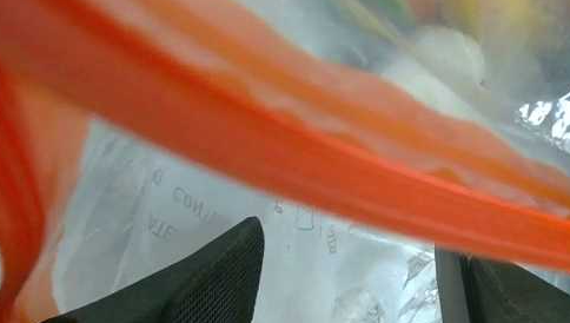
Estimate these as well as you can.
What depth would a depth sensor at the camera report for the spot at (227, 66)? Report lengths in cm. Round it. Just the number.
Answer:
15
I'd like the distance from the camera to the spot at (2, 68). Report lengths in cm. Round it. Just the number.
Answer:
13
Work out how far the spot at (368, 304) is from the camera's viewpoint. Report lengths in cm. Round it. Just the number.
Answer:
22
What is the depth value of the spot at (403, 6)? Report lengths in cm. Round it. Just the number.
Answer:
18
